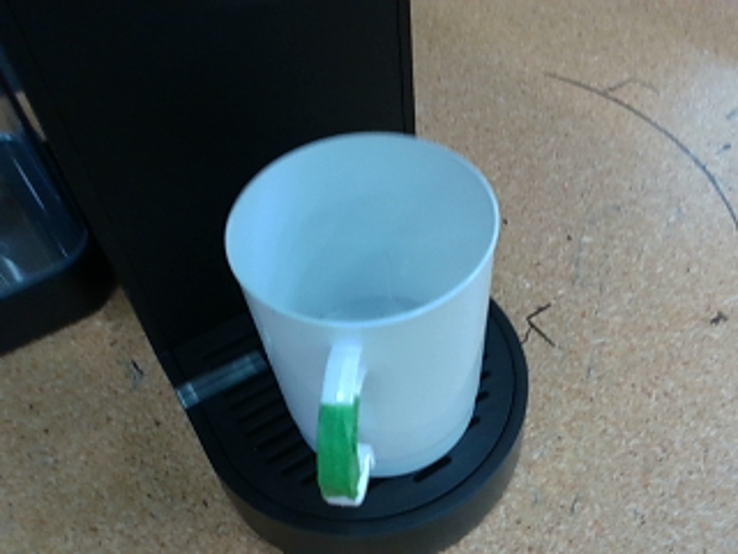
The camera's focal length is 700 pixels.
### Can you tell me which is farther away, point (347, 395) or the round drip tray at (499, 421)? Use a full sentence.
In this photo, of point (347, 395) and the round drip tray at (499, 421), the more distant one is the round drip tray at (499, 421).

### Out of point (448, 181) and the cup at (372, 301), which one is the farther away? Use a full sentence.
Out of point (448, 181) and the cup at (372, 301), the one further from the camera is the cup at (372, 301).

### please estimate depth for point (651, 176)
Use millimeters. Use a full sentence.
Relative to the camera, point (651, 176) sits at a depth of 357 mm.

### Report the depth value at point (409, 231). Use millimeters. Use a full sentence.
Seen from the camera, point (409, 231) lies at a depth of 232 mm.

